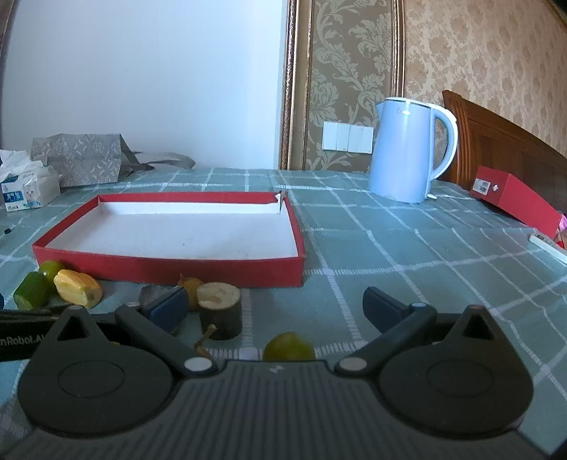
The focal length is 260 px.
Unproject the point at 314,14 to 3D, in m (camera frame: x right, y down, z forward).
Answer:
(0.121, -0.647, 0.617)

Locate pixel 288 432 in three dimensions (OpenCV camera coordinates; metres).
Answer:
(0.002, 0.035, 0.034)

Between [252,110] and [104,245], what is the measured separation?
668 millimetres

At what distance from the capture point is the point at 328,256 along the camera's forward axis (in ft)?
1.027

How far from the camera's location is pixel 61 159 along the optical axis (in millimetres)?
475

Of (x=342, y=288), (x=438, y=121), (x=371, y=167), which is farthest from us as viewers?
(x=438, y=121)

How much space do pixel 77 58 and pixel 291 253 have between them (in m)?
1.029

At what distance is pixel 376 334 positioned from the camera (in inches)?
7.79

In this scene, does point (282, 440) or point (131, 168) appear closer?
point (282, 440)

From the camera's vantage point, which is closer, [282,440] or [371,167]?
[282,440]

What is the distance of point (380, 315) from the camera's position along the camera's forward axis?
11.3cm

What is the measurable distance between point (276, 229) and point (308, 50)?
2.006 ft

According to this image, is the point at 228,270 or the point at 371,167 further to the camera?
the point at 371,167

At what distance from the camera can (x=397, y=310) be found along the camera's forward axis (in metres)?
0.095

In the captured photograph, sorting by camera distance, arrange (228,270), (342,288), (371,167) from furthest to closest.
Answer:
(371,167), (342,288), (228,270)

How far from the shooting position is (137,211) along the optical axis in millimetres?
389

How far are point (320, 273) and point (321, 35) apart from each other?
2.419ft

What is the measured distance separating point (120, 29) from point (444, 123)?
1036mm

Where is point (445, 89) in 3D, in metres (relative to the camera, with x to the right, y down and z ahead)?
(0.689, -0.546, 0.799)

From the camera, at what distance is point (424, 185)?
534 mm

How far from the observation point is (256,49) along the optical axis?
28.50 inches

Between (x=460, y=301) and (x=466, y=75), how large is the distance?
3.617 feet

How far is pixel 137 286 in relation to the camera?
0.767 ft
